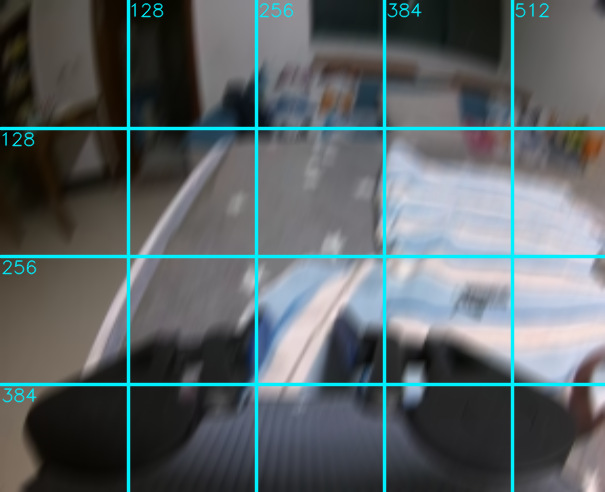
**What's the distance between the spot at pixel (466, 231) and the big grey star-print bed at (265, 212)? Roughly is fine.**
around 22 cm

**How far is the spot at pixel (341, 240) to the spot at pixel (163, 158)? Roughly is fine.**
around 278 cm

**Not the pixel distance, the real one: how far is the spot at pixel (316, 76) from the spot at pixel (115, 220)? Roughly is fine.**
around 163 cm

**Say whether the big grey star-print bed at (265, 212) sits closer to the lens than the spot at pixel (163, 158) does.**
yes

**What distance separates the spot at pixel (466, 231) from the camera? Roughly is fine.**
around 26 cm

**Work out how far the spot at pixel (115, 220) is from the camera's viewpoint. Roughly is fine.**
around 165 cm

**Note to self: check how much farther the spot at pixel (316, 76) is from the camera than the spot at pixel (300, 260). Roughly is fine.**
around 124 cm

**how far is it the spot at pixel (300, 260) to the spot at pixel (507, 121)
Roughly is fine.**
around 219 cm

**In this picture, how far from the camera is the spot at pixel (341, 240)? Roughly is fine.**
around 27 cm

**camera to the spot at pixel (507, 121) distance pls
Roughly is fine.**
around 151 cm

